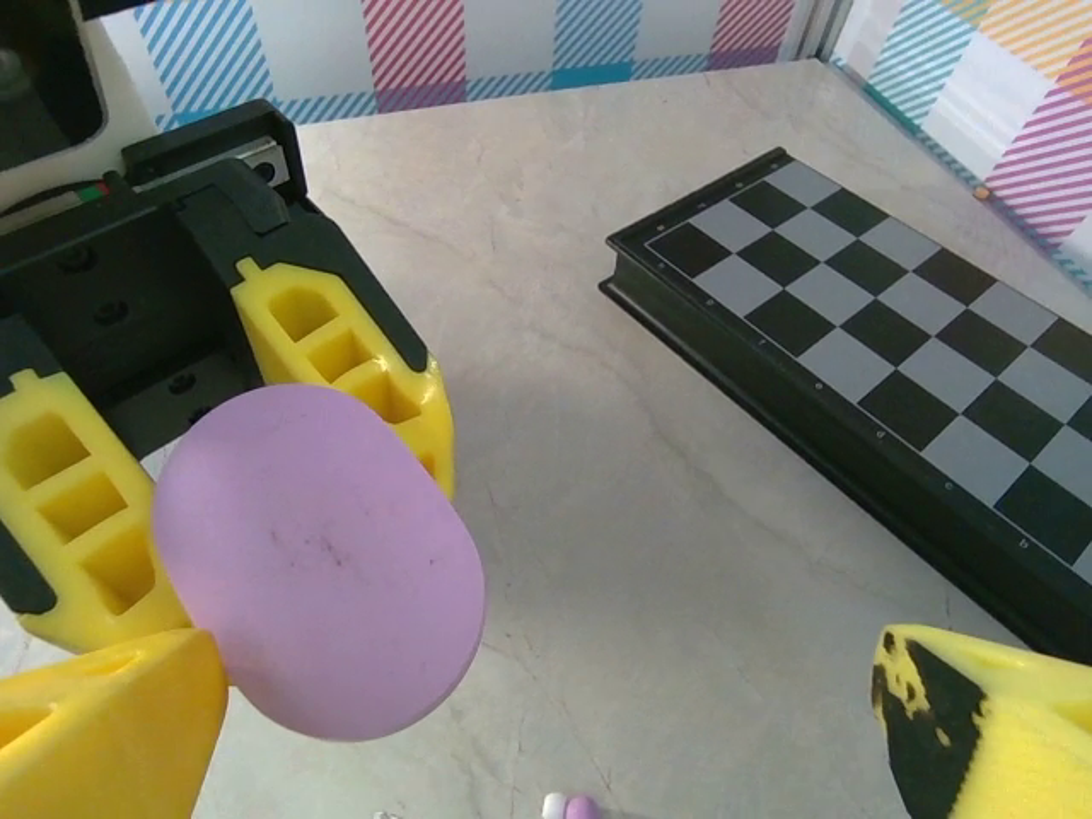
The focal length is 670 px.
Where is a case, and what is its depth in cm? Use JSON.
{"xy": [316, 562], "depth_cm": 9.7}
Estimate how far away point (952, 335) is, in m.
0.39
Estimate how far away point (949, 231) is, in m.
0.52
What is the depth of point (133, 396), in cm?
15.9
